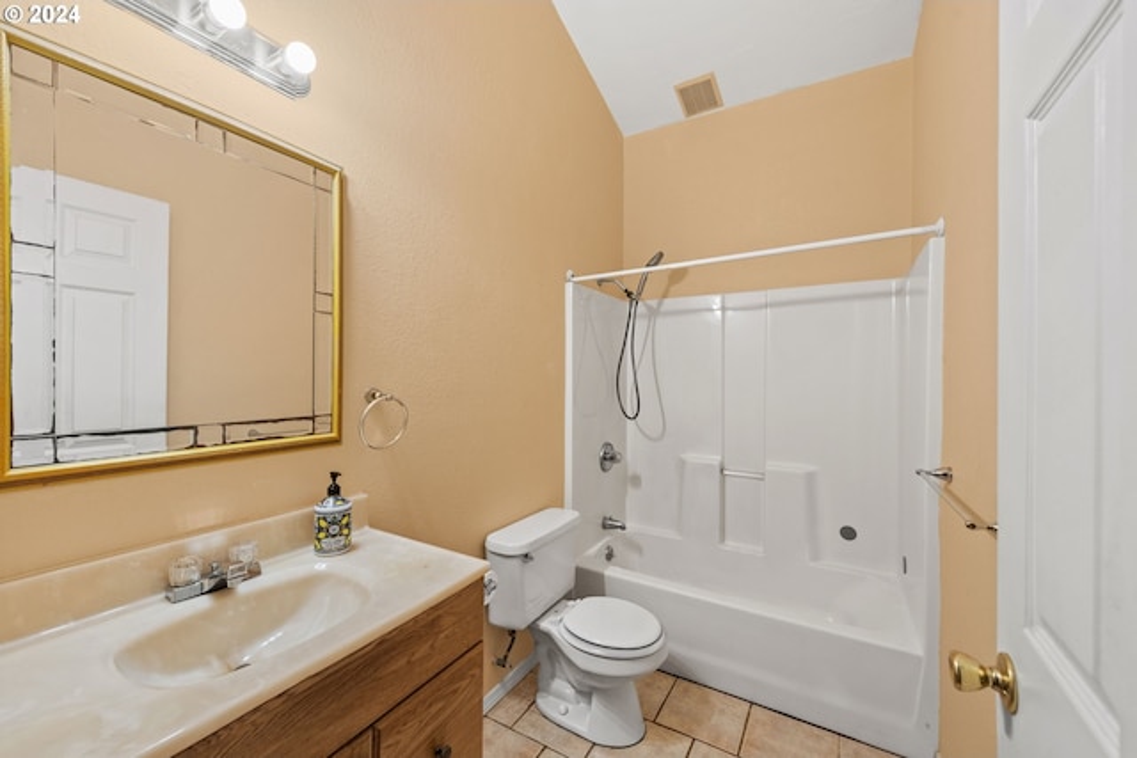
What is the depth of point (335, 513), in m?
1.104
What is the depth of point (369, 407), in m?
1.314
